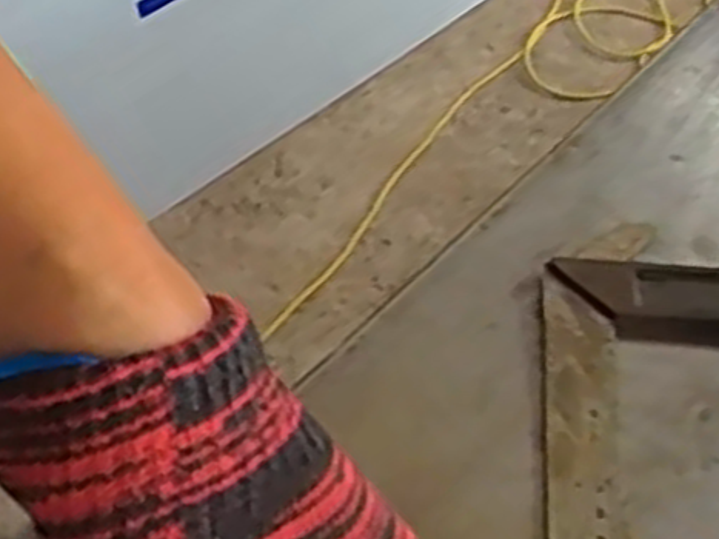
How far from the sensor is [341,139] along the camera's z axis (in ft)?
5.428

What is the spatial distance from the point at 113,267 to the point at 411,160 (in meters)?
1.376

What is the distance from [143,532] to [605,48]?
1.807 meters

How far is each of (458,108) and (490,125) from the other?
0.055m

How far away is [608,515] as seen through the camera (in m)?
0.379

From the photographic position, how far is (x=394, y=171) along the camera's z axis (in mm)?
1611

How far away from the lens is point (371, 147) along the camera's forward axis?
5.276ft

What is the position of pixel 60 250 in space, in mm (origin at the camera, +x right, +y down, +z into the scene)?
(-61, -4, 252)

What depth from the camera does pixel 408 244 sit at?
60.05 inches

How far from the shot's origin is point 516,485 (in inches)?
15.29

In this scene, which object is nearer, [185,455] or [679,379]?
[185,455]

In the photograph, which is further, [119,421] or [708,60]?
[708,60]

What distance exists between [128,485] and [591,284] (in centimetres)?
24.3

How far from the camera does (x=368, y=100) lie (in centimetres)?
170.5

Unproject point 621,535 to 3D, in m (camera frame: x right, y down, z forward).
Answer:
(0.083, 0.084, 0.374)

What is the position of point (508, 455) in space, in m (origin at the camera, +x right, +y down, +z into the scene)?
(0.050, 0.062, 0.397)

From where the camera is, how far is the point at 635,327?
433mm

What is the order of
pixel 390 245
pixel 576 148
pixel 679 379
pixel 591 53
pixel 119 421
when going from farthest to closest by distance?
pixel 591 53
pixel 390 245
pixel 576 148
pixel 679 379
pixel 119 421

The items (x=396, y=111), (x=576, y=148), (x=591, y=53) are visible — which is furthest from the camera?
(x=591, y=53)

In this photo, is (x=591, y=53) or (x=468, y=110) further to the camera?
(x=591, y=53)

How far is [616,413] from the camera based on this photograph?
41.0 centimetres

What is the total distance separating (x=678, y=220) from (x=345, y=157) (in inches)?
45.07

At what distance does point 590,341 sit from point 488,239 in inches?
2.70
